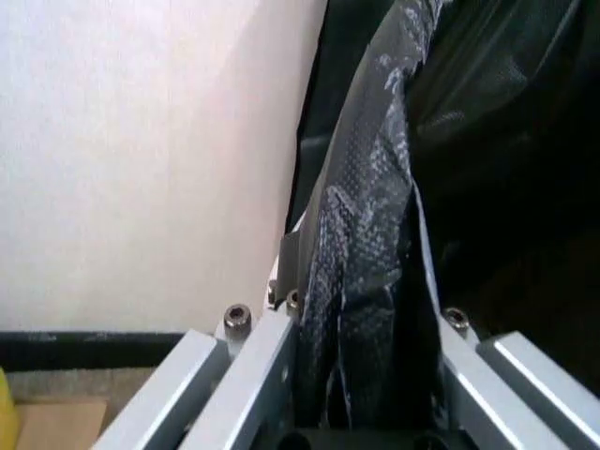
Q1. Which object has the greater depth, pixel x=243, y=122 or the garbage bag at x=361, y=309?
A1. pixel x=243, y=122

Q2. Work out how far pixel x=203, y=96 is from the camera's viewpoint. In meters, please. A rough figure will do.
A2. roughly 0.33 meters

Q3. At what distance from the camera does pixel x=218, y=62 appear (meters)? A rough figure will do.
A3. roughly 0.32 meters

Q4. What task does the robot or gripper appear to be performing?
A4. It appears to be grasping and handling a black plastic bag.

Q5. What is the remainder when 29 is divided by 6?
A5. The remainder is 5.

Q6. Judge whether pixel x=248, y=221 lies more than 0.3 meters away from the camera.
A6. yes

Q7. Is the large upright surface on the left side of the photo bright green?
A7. No, it is whitish.

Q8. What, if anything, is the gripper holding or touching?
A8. The gripper is holding a gathered piece of wrinkled black plastic between its jaws.

